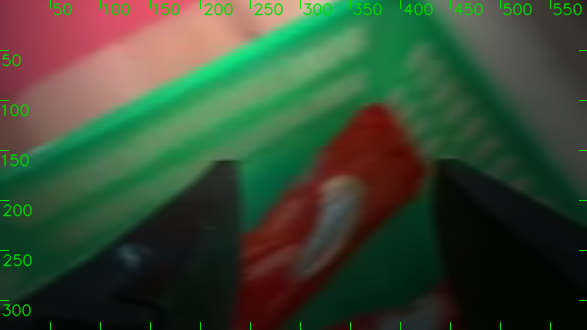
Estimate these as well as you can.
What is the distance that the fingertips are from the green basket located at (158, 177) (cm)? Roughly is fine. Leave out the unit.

10

